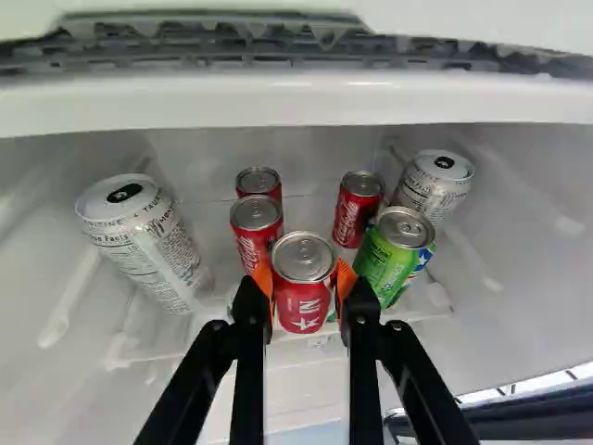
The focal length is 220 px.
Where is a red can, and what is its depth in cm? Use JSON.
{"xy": [303, 301], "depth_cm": 15.7}
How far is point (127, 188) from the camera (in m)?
0.173
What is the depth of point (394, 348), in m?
0.115
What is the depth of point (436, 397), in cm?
8.8
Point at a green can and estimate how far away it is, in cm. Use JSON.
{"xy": [393, 255], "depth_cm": 19.7}
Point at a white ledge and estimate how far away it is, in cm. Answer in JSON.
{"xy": [296, 100], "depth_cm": 7.7}
